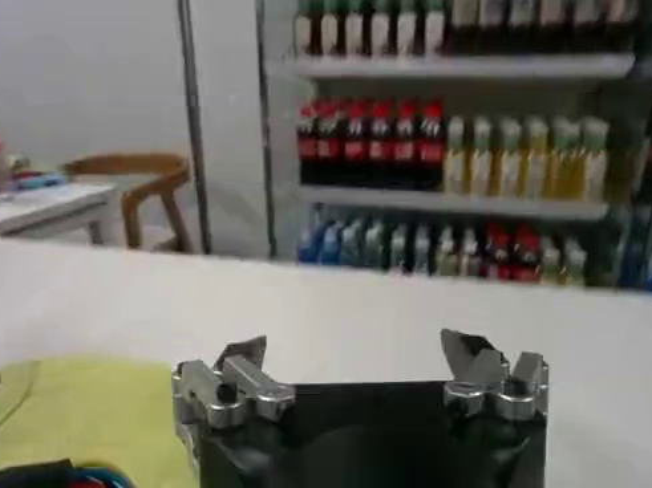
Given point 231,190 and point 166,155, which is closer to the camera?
point 166,155

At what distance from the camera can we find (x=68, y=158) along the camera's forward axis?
2.302m

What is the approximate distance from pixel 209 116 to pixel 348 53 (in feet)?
3.147

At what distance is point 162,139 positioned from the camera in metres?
2.098

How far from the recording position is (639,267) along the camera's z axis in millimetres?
1055

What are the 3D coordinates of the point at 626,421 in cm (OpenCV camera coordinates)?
(22.1, 13.1, 30.9)

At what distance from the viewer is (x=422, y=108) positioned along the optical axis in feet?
4.190

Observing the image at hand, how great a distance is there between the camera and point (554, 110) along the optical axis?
1394mm

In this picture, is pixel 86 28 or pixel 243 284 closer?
pixel 243 284

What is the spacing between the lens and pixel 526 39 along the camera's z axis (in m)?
1.108

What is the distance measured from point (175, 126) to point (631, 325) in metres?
2.001

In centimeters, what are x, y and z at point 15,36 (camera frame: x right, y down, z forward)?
(-147.5, -98.6, 216.1)

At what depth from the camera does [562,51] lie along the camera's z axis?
43.36 inches

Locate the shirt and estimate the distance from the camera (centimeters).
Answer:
(64, 405), 34.4 centimeters

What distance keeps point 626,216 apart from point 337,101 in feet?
2.899

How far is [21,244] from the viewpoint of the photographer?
0.713 m

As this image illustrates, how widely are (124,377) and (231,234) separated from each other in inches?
71.12

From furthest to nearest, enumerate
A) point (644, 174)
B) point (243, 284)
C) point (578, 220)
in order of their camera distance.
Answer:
point (578, 220) → point (644, 174) → point (243, 284)
